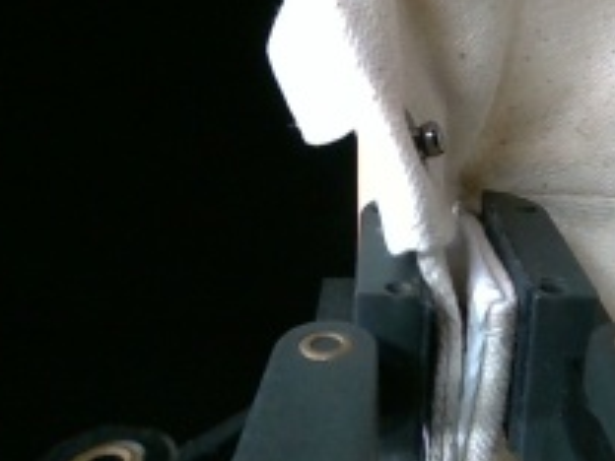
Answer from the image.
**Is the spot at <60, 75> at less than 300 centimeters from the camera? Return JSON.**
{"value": true}

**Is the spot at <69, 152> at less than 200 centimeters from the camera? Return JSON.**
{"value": true}

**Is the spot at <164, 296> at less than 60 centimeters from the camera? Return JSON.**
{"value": false}

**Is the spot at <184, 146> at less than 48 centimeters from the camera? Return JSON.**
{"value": false}

